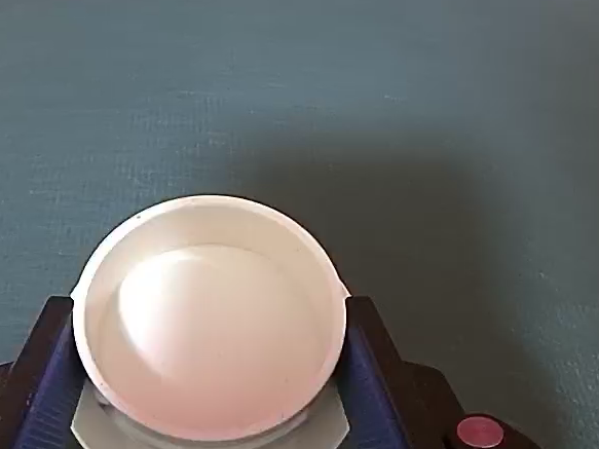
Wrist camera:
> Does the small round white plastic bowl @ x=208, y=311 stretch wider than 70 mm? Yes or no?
no
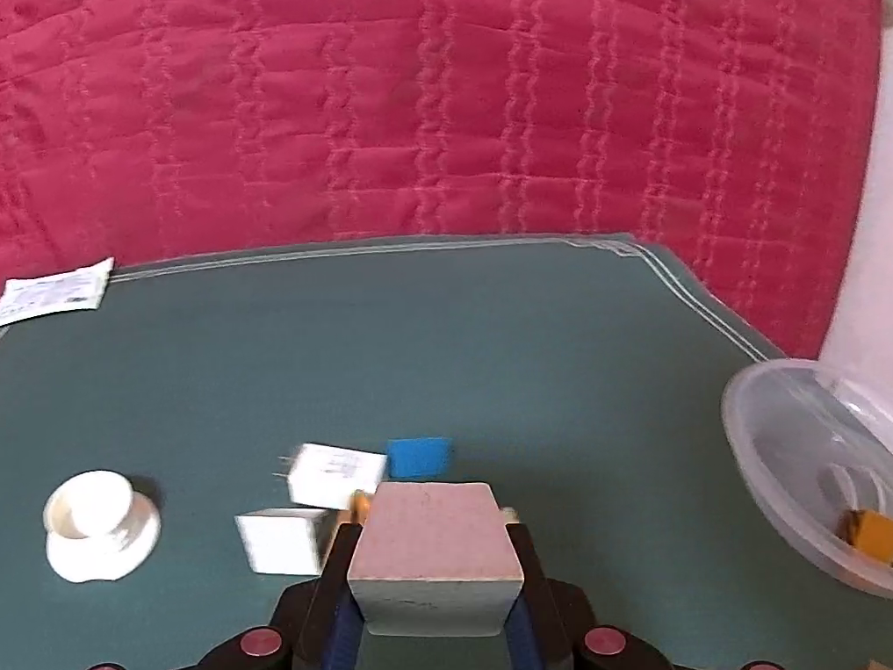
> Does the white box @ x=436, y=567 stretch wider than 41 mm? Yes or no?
no
